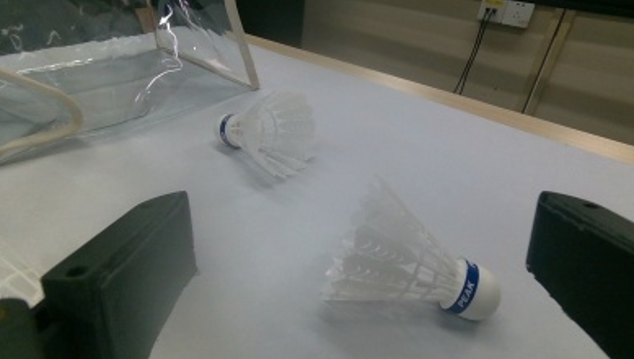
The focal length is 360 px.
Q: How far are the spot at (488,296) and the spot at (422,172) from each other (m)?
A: Roughly 0.132 m
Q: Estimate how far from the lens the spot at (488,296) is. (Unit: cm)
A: Roughly 15.9 cm
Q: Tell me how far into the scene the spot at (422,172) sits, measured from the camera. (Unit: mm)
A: Roughly 277 mm
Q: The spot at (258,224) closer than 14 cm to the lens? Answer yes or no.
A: No
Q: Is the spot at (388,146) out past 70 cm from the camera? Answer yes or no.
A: No
